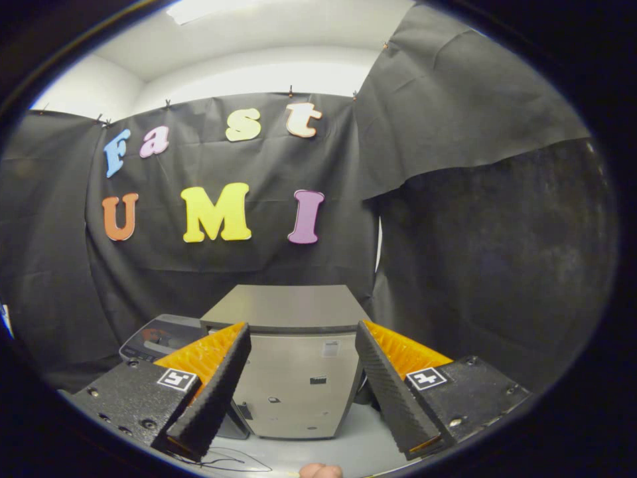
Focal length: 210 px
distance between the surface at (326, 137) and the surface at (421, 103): 67.6 cm
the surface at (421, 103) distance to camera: 44.2 cm
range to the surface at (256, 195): 100.3 cm
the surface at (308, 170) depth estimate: 103.7 cm
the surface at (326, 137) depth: 104.1 cm
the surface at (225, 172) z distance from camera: 97.0 cm
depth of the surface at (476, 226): 43.5 cm
